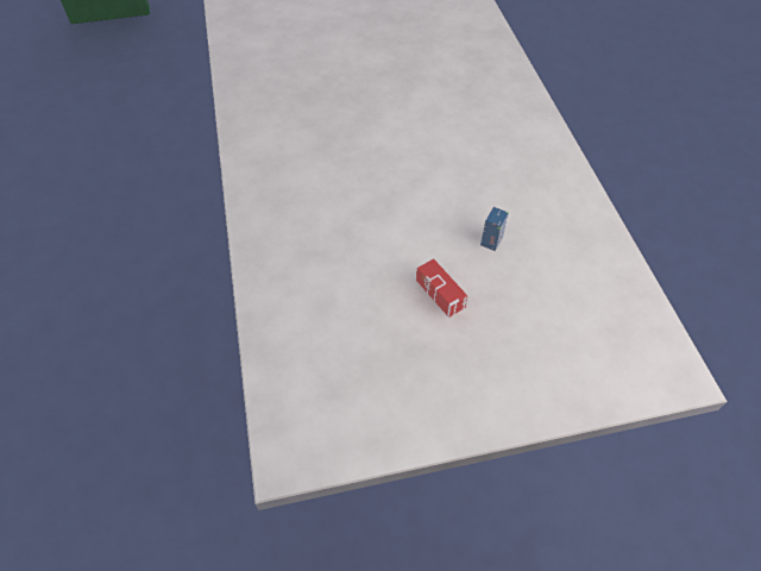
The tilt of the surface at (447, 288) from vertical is 90°.
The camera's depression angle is 55°.
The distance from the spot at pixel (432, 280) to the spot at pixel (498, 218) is 6in.
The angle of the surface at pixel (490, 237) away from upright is 0°.
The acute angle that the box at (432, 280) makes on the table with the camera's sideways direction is 56°.
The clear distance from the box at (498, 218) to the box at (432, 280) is 4in.
